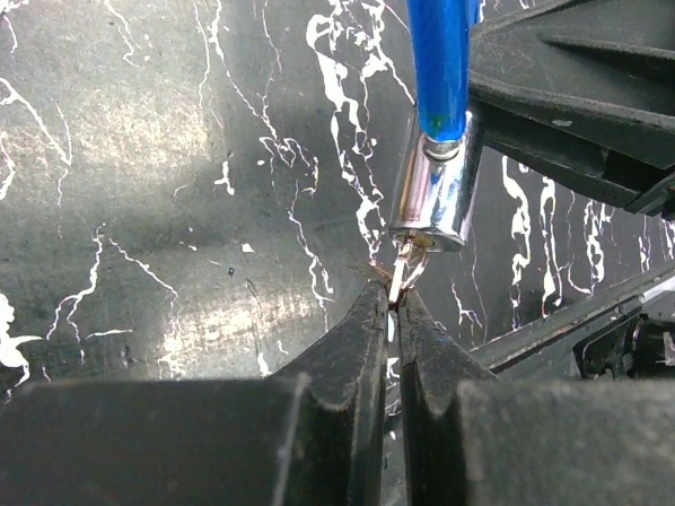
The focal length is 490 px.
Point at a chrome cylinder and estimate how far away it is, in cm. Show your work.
Location: (437, 179)
Endpoints: (399, 172), (476, 185)
Span in the image = sqrt((476 - 399)^2 + (185 - 172)^2) = 78 px
True span ≈ 2.3 cm
Depth = focal length * true span / span in the image = 490 * 2.3 / 78 = 14.4 cm
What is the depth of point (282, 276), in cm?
24.9
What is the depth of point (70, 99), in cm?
19.2
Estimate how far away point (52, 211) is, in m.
0.19
